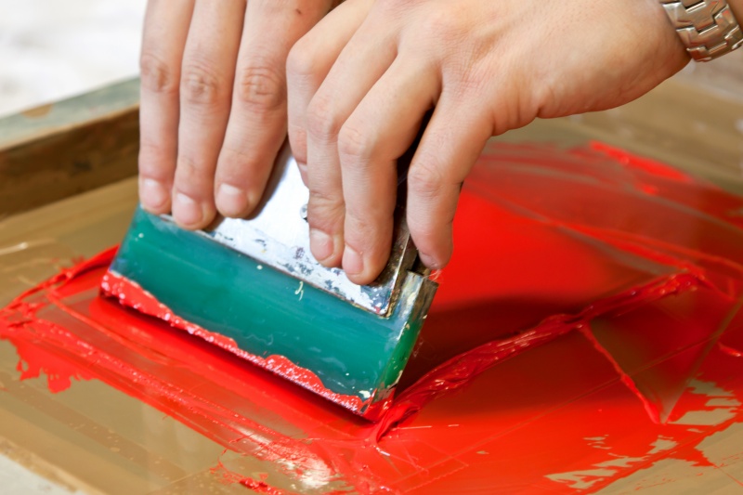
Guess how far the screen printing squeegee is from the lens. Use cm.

55.8cm.

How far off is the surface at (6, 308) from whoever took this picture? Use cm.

The surface at (6, 308) sits about 58.8cm away.

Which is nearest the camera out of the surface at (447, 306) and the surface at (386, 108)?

The surface at (386, 108) is in front.

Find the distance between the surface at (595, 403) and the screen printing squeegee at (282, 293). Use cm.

Around 13.1cm.

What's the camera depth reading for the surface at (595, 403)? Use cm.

Looks like 53.7cm.

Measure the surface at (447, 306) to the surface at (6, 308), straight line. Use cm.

About 18.7cm.

